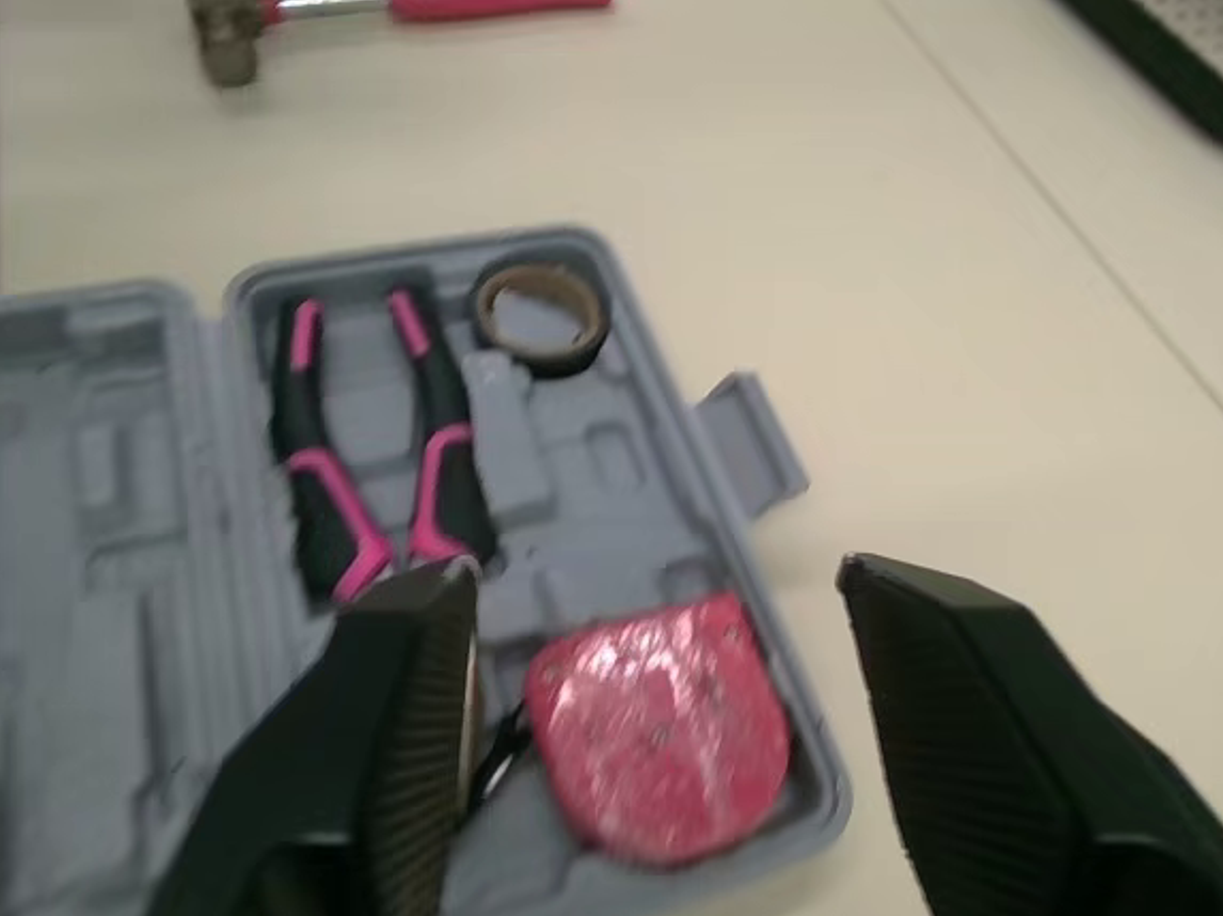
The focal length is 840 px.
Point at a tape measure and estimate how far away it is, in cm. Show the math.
Position in the image: (658, 722)
Opposite edges: (621, 619), (705, 854)
Span in the image = √((705 - 621)² + (854 - 619)²) = 250 px
Real span ≈ 5.8 cm
Distance from the camera = focal length × real span / span in the image = 840 × 5.8 / 250 = 19.5 cm
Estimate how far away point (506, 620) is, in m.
0.22
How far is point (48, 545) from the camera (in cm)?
21.9
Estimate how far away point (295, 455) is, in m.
0.23
